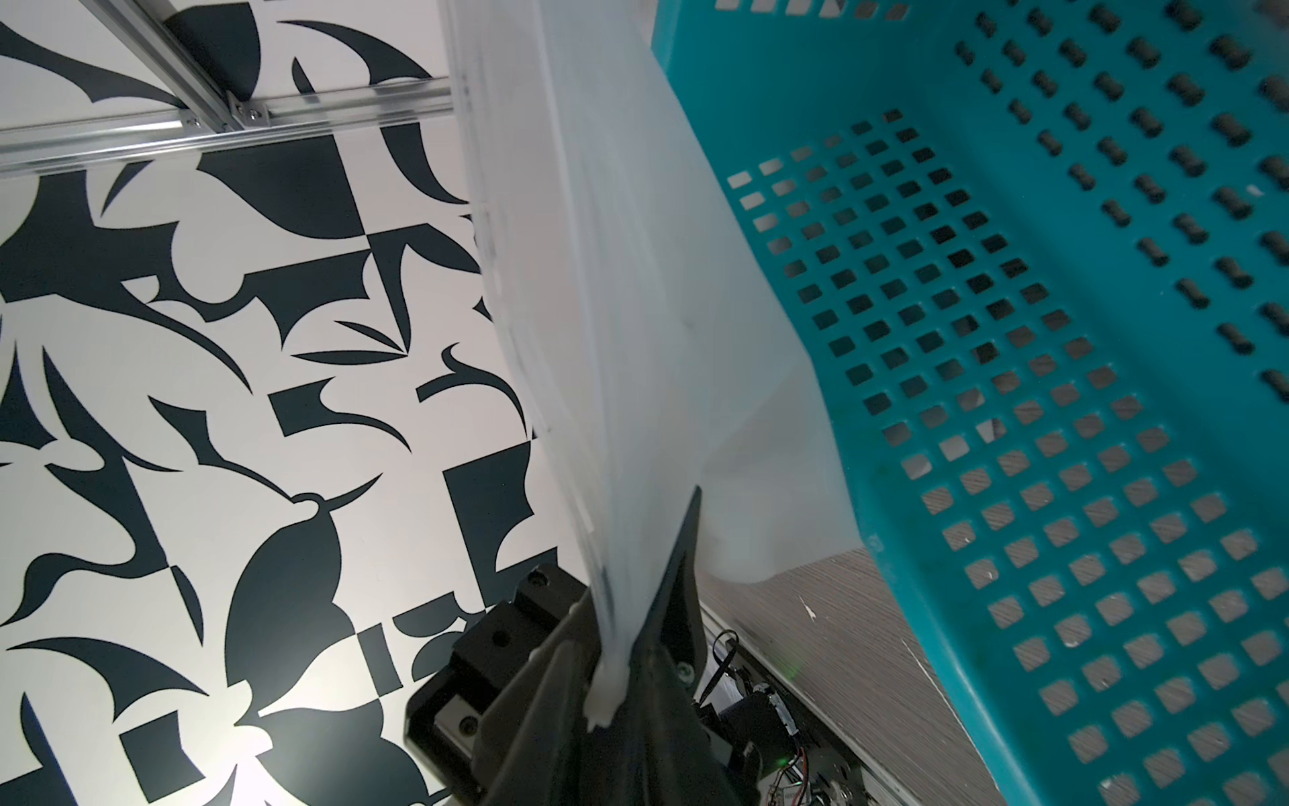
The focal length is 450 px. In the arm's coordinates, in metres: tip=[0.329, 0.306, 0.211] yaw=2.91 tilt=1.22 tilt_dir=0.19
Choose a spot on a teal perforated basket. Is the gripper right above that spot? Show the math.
Teal perforated basket: at (1004, 177)
Where the gripper would land: (1145, 424)
Gap right in the picture ≈ -0.084 m
Gap up in the picture ≈ 0.030 m
Picture right, in the arm's axes = (cos(yaw), sin(yaw)) = (cos(2.91), sin(2.91)) = (-0.973, 0.230)
Picture up, in the arm's axes = (-sin(yaw), cos(yaw)) = (-0.230, -0.973)
Move = gap right × picture right + gap up × picture up = -0.084 × (-0.973, 0.230) + 0.030 × (-0.230, -0.973) = (0.075, -0.049) m
New position = tip + move = (0.329, 0.306) + (0.075, -0.049) = (0.404, 0.257) m
Distance to move = √(0.075² + (-0.049)²) = 0.090 m
Lined up (within 0.02 m)? 0.090 ≥ 0.02, so no
